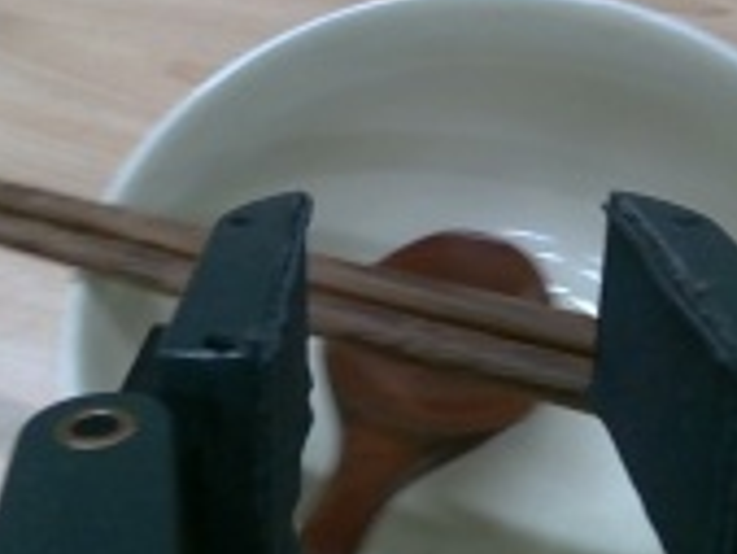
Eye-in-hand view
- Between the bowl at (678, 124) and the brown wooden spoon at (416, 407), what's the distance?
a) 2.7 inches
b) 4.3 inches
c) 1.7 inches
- a
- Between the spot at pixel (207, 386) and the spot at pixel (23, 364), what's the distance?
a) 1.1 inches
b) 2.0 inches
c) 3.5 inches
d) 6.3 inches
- d
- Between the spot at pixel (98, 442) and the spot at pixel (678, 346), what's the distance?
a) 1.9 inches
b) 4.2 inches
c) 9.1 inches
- a
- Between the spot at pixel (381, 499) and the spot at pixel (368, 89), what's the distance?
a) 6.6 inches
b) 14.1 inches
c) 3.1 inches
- c
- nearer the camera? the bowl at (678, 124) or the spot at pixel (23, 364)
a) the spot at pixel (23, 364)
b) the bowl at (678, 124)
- b
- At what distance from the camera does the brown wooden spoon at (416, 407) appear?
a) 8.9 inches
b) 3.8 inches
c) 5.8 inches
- c
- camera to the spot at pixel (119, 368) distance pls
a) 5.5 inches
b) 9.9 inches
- a
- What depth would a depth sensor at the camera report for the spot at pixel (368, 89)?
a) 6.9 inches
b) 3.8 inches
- a
